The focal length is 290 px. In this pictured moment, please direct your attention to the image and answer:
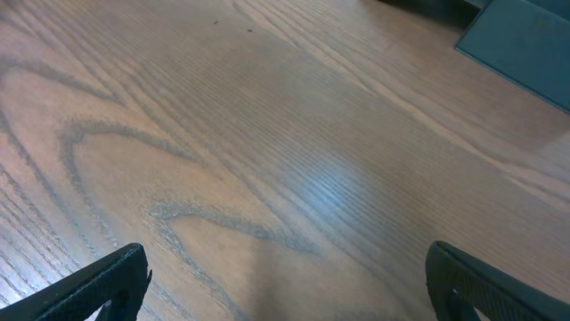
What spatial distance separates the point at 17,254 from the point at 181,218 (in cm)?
9.1

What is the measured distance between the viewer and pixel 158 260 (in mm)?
178

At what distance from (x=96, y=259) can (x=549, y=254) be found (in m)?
0.341

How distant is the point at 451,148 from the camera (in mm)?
284

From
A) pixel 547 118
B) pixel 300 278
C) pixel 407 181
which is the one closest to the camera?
pixel 300 278

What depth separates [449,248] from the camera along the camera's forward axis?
84 mm

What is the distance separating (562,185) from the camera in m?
0.287

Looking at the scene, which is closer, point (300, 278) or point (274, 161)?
point (300, 278)

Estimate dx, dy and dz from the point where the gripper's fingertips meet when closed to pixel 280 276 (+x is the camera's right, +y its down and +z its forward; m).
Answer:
(-0.001, 0.041, 0.092)

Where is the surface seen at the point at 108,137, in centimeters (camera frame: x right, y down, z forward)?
(-13.1, -1.6, 21.6)

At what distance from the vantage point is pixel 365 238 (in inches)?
8.42

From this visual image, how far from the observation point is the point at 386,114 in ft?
0.955

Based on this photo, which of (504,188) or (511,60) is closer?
(504,188)

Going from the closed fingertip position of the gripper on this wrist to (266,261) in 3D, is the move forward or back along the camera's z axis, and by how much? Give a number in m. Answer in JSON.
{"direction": "forward", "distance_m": 0.096}

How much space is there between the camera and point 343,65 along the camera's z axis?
32.1 centimetres

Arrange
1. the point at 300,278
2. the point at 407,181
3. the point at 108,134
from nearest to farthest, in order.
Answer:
the point at 300,278 → the point at 108,134 → the point at 407,181

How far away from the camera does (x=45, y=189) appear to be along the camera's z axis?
7.38 inches

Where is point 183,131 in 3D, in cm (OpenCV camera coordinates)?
(-8.0, -2.2, 23.2)

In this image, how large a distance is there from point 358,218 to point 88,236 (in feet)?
0.603

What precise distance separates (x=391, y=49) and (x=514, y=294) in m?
0.350

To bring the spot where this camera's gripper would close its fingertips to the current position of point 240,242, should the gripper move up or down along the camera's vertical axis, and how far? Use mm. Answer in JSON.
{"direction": "down", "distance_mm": 21}

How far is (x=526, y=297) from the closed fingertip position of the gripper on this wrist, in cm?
6.2

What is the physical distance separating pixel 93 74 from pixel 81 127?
5.8 centimetres

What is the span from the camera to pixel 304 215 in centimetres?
21.4

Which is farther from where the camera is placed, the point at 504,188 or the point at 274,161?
the point at 504,188

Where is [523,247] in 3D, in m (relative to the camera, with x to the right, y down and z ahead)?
(0.200, 0.073, 0.237)

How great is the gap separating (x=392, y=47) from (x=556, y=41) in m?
0.173
